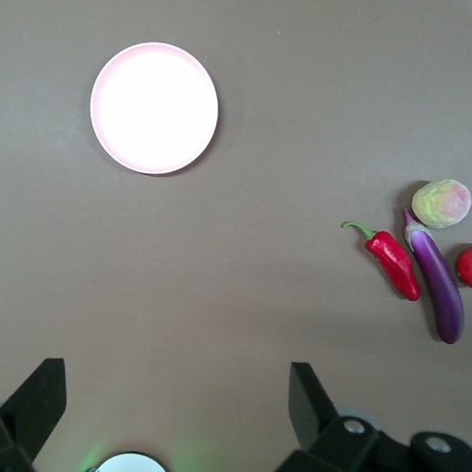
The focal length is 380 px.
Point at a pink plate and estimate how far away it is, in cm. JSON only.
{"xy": [153, 93], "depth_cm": 60.3}
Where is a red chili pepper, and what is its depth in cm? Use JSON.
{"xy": [393, 258], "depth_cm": 61.5}
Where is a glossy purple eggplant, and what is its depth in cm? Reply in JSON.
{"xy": [442, 287], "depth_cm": 62.0}
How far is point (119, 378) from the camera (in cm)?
67.5
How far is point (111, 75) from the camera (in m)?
0.591
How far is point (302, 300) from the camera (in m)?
0.658
